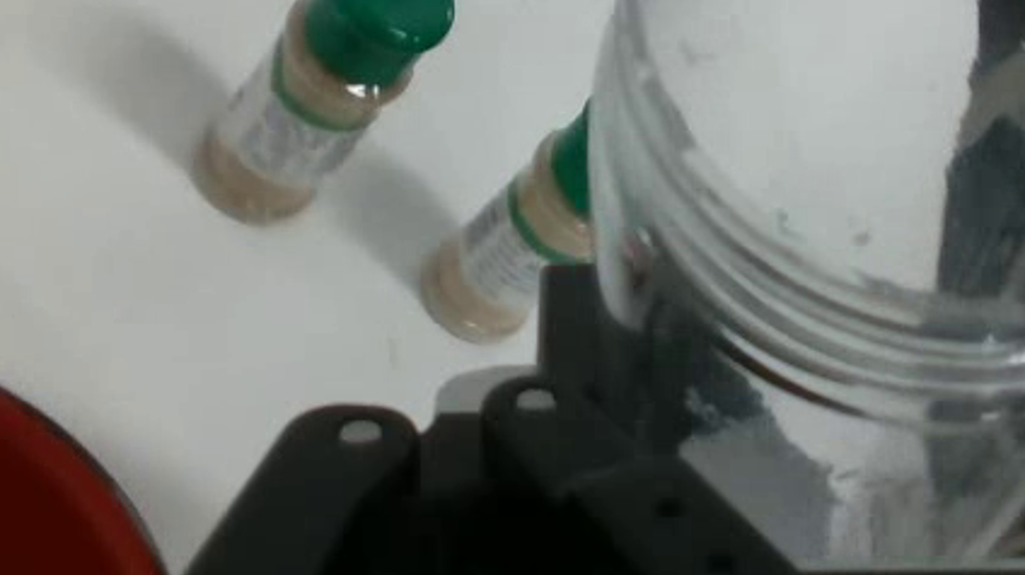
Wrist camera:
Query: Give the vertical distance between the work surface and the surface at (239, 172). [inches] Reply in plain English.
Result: Its height is 0.7in.
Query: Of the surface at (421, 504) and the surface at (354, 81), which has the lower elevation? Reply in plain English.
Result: The surface at (354, 81) is lower.
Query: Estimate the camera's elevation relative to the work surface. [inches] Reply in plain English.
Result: The camera is at 14.5in.
